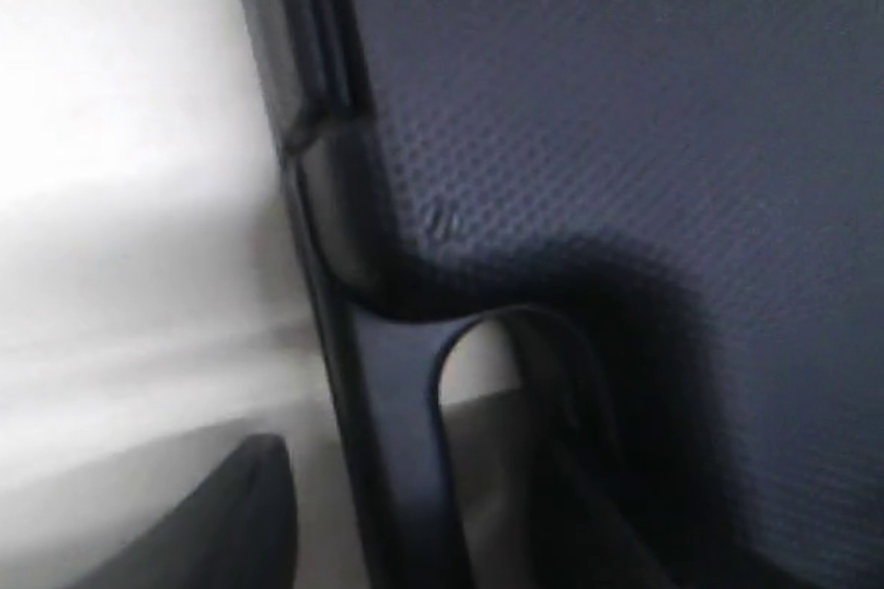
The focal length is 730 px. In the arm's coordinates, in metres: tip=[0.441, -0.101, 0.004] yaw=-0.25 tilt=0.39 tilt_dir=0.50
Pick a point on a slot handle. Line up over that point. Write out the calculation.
Slot handle: pixel (388, 443)
Where the gripper would land: (417, 516)
Offset right in the picture ≈ -0.008 m
Offset up in the picture ≈ 0.015 m
Picture right, in the arm's axes = (cos(yaw), sin(yaw)) = (cos(-0.25), sin(-0.25)) = (0.969, -0.247)
Picture up, in the arm's axes = (-sin(yaw), cos(yaw)) = (0.247, 0.969)
Move = offset right * picture right + offset up * picture up = -0.008 * (0.969, -0.247) + 0.015 * (0.247, 0.969) = (-0.004, 0.017) m
New position = tip + move = (0.441, -0.101) + (-0.004, 0.017) = (0.437, -0.084) m
Length of the move = sqrt((-0.004)^2 + 0.017^2) = 0.017 m
Lined up before the move (within 0.02 m)? 0.017 < 0.02, so yes
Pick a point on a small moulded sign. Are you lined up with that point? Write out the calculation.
Small moulded sign: pixel (444, 224)
Where the gripper would land: (417, 516)
Offset right in the picture ≈ -0.006 m (measured parallel to the ground, though from here the point appears right of the landing spot)
Offset up in the picture ≈ 0.046 m
Picture right, in the arm's axes = (cos(yaw), sin(yaw)) = (cos(-0.25), sin(-0.25)) = (0.969, -0.247)
Picture up, in the arm's axes = (-sin(yaw), cos(yaw)) = (0.247, 0.969)
Move = offset right * picture right + offset up * picture up = -0.006 * (0.969, -0.247) + 0.046 * (0.247, 0.969) = (0.006, 0.046) m
New position = tip + move = (0.441, -0.101) + (0.006, 0.046) = (0.447, -0.055) m
Length of the move = sqrt(0.006^2 + 0.046^2) = 0.046 m
Lined up (within 0.02 m)? 0.046 >= 0.02, so no
